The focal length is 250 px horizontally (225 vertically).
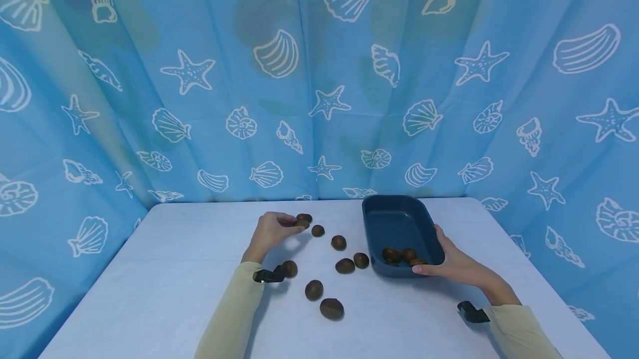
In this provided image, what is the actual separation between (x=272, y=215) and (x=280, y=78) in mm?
334

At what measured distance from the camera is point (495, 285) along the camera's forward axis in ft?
1.405

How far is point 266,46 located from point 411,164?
485 millimetres

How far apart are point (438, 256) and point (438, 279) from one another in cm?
7.1

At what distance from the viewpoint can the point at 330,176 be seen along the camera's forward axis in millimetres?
717

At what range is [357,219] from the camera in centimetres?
70.5

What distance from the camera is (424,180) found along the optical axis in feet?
2.374

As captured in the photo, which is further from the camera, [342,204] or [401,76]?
[342,204]

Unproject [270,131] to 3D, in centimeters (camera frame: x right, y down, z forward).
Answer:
(-11.1, -13.7, 62.5)

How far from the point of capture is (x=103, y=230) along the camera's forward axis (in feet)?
1.908

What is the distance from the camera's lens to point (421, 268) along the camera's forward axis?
1.598ft

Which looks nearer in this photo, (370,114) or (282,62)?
(282,62)

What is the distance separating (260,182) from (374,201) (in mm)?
330

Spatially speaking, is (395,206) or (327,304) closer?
(327,304)

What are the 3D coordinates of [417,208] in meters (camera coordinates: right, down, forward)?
(0.287, 0.086, 0.683)

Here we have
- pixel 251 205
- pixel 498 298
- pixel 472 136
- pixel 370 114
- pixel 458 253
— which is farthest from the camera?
pixel 251 205

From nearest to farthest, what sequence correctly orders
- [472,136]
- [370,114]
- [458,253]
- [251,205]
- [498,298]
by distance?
[498,298] → [458,253] → [370,114] → [472,136] → [251,205]

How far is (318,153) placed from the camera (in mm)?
662

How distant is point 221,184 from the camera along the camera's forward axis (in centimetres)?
71.9

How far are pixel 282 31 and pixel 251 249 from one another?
47.4cm

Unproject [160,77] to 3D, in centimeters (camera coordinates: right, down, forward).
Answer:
(-31.4, -23.4, 50.7)

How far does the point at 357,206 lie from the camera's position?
0.756 meters

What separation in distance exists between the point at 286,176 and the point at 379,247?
32.9 cm
